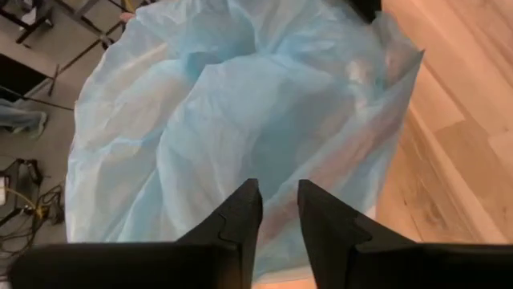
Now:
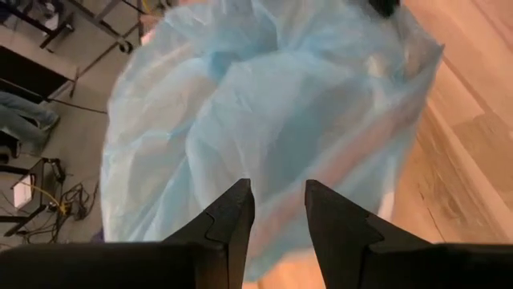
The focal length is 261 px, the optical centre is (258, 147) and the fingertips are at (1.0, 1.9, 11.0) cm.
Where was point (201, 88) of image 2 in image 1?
[175, 92]
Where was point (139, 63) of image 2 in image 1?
[111, 64]
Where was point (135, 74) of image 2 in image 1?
[106, 76]
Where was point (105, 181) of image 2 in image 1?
[70, 191]
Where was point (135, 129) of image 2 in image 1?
[103, 135]
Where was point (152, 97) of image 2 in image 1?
[123, 101]
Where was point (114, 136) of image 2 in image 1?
[81, 142]
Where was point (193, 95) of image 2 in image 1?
[167, 99]
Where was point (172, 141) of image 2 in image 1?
[143, 149]
